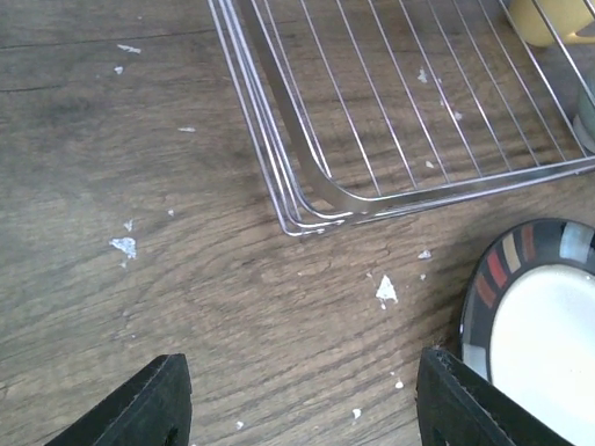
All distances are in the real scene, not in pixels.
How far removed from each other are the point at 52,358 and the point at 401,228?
0.224 metres

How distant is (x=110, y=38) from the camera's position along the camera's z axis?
30.2cm

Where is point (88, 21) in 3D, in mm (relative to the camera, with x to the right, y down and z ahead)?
(-140, -136, 301)

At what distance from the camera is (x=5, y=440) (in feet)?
0.684

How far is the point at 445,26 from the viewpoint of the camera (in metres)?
0.416

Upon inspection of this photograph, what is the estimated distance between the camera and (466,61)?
1.334 ft

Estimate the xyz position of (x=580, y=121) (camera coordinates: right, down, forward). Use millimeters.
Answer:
(254, -92, 400)

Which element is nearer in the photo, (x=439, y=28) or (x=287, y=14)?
(x=287, y=14)

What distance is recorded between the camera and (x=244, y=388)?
9.79 inches

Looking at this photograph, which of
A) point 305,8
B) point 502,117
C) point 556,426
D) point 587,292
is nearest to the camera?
point 556,426

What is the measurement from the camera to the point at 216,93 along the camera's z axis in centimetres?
31.2

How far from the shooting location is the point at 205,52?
321 mm

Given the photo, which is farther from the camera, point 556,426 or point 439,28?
point 439,28

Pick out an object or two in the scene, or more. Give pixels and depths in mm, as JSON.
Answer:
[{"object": "table", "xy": [65, 163], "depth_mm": 262}, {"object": "yellow mug", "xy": [557, 4], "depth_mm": 398}]

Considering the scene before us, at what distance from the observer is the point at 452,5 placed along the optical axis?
431 mm

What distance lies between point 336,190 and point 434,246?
0.549ft

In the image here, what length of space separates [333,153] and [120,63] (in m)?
0.155

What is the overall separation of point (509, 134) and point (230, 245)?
267mm
